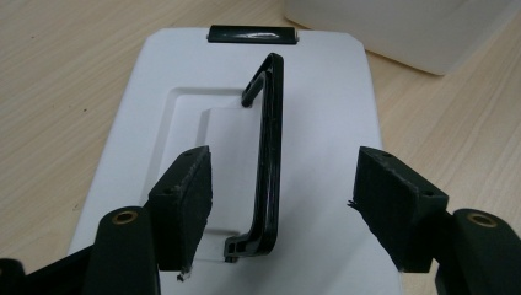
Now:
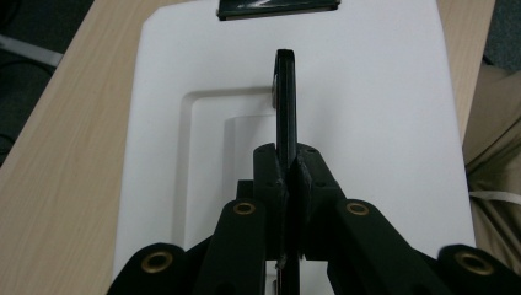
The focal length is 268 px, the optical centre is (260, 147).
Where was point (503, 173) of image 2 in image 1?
out of view
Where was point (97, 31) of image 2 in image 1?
out of view
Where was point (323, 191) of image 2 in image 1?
on the gripper
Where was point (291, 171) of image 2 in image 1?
moved
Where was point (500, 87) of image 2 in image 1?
out of view
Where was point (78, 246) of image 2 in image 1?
[20, 53]
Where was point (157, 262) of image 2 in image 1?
on the gripper
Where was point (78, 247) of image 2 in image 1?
[19, 54]
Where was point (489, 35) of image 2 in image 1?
out of view
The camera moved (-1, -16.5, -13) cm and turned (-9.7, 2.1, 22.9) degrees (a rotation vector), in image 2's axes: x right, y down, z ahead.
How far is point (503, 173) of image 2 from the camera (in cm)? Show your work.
Same point in image 1: out of view, so can't triangulate
Depth: about 38.4 cm
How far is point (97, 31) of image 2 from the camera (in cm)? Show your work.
Same point in image 1: out of view, so can't triangulate
Depth: about 44.4 cm
